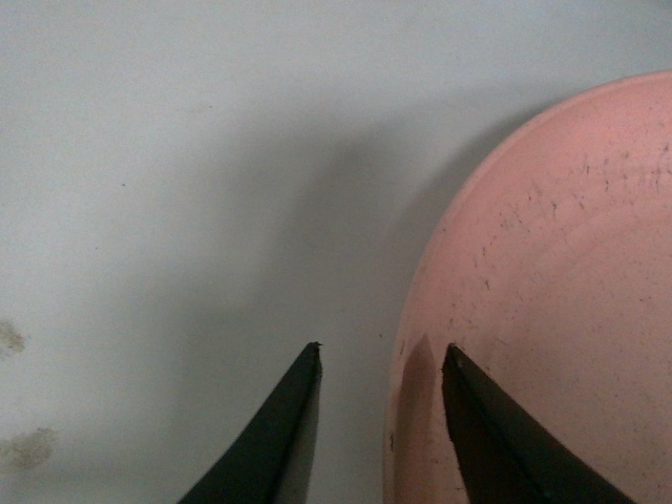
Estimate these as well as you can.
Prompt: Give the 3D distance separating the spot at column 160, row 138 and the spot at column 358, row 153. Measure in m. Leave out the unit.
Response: 0.067

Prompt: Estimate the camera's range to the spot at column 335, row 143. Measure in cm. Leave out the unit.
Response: 14.4

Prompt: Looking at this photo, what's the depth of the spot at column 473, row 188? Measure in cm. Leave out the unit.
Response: 11.2

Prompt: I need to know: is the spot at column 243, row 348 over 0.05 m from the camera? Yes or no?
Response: Yes.

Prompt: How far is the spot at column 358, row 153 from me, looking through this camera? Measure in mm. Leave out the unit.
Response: 143

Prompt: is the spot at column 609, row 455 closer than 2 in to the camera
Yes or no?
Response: No.

